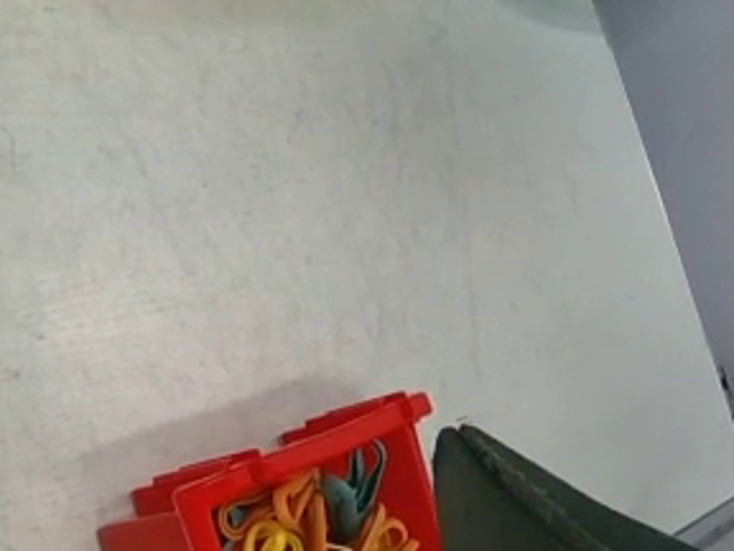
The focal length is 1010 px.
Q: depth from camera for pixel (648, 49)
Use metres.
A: Somewhere near 0.90 m.
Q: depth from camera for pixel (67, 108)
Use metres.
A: Somewhere near 0.44 m.
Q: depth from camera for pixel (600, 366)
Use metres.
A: Somewhere near 0.70 m.
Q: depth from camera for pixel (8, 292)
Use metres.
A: Somewhere near 0.39 m.
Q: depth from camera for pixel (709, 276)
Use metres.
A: Somewhere near 0.89 m.
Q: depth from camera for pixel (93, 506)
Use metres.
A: Somewhere near 0.39 m.
